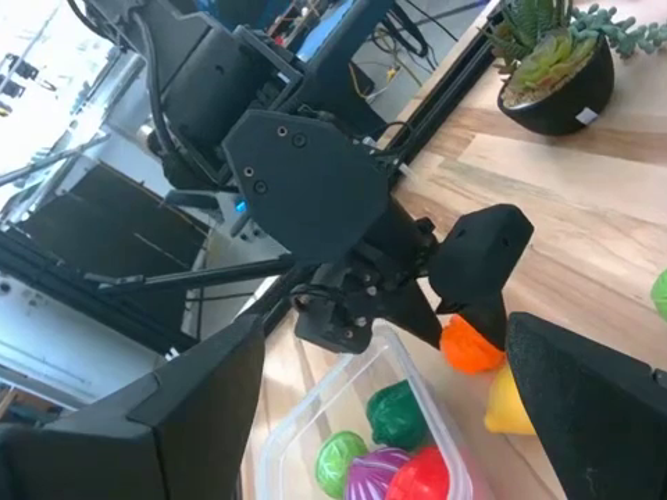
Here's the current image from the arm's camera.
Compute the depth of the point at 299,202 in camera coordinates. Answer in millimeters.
around 204mm

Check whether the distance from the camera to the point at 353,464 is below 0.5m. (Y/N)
Y

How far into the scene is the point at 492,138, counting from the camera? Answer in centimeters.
around 52.9cm

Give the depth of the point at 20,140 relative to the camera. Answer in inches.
around 155.7in

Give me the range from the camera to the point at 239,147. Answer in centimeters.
around 19.8cm

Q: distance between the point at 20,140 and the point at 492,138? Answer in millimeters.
around 4565mm

